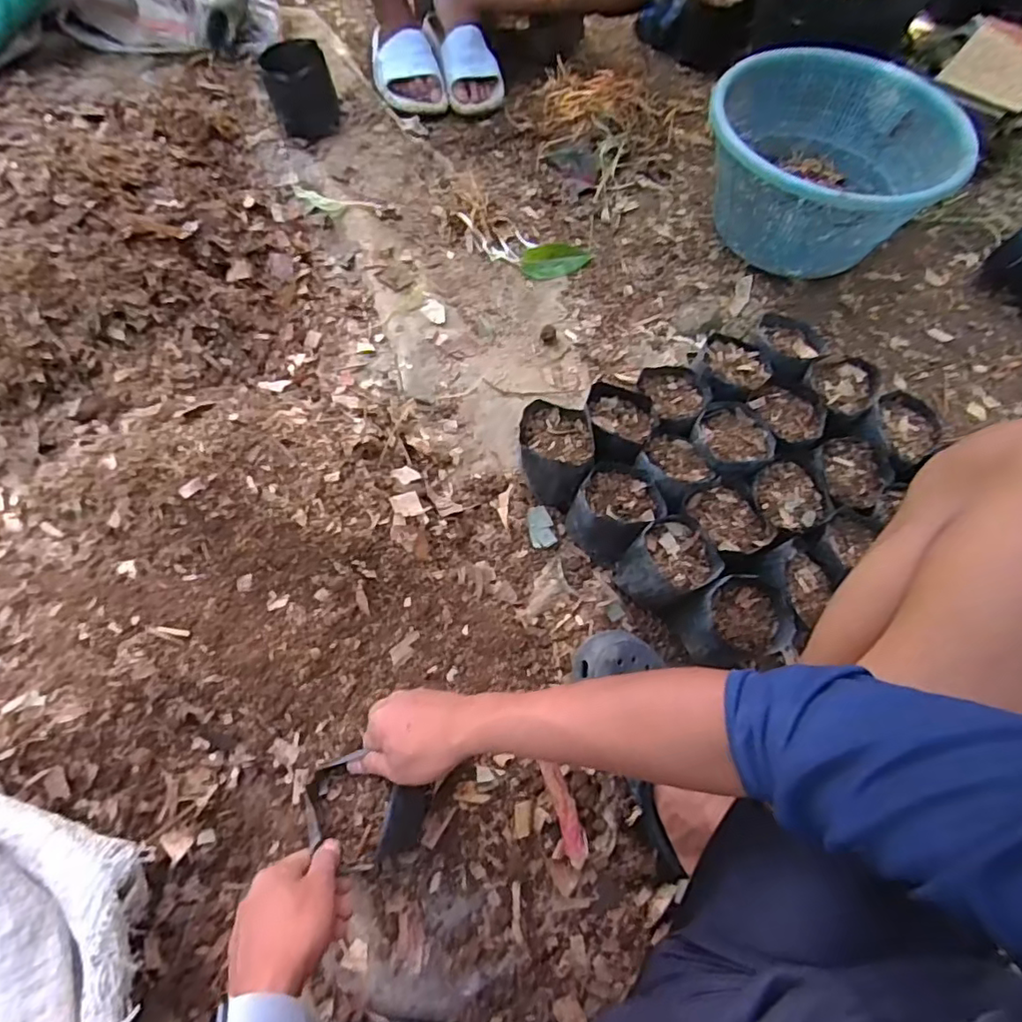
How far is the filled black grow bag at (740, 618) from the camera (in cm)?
68.6
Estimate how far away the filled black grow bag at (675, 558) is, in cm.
70.5
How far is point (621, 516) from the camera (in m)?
0.693
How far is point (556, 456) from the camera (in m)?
0.716
